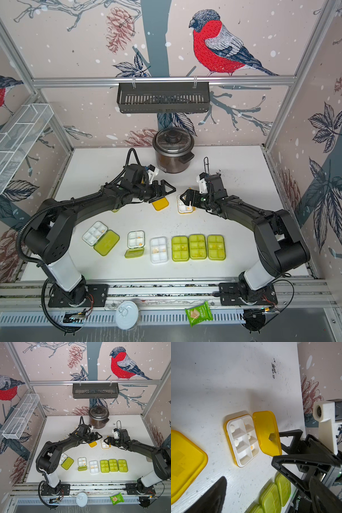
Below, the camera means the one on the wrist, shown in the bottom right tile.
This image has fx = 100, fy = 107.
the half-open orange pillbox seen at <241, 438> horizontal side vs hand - left
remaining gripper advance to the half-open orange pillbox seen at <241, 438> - 12.1 cm
